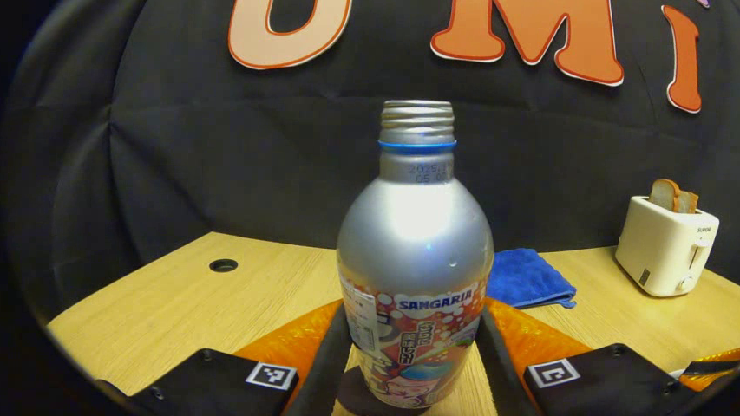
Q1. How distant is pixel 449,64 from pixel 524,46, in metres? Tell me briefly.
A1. Pixel 449,64 lies at a distance from pixel 524,46 of about 0.129 m.

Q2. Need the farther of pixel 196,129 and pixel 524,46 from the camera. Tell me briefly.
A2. Between pixel 196,129 and pixel 524,46, the more distant from the lens is pixel 196,129.

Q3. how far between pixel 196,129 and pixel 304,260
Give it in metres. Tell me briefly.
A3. The segment joining pixel 196,129 and pixel 304,260 has a length of 0.383 m.

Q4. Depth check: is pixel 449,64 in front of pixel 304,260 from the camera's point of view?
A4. Yep

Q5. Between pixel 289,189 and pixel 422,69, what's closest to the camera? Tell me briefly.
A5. Between pixel 289,189 and pixel 422,69, the one more in the foreground is pixel 422,69.

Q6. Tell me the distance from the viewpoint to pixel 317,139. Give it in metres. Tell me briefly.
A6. The estimated depth of pixel 317,139 from the camera is 0.447 m.

